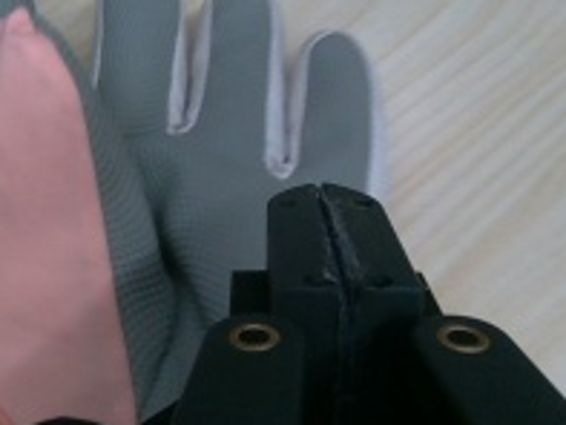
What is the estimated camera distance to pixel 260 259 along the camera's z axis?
127 millimetres

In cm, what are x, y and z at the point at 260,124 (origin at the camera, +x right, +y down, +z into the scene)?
(-0.6, -2.3, 16.2)

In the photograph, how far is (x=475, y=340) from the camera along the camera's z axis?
0.249 feet

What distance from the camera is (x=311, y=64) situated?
0.174m

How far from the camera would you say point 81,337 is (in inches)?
4.16

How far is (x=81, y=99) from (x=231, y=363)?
8.1 centimetres

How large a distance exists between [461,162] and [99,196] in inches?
4.59

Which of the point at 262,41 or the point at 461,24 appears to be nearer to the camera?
the point at 262,41

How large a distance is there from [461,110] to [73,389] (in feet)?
0.501

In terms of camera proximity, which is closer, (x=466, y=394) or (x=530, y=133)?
(x=466, y=394)

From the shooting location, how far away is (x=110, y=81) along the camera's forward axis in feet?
0.521

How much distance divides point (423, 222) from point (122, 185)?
0.308 ft

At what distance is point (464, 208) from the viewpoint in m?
0.189

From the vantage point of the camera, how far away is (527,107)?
207 millimetres

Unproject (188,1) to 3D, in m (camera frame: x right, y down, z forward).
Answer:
(-0.032, -0.072, 0.210)

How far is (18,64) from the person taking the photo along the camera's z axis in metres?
0.128

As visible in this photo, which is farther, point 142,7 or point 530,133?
point 530,133

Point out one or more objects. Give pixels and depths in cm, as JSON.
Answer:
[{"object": "grey-and-pink glove", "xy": [130, 199], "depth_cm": 13.1}]
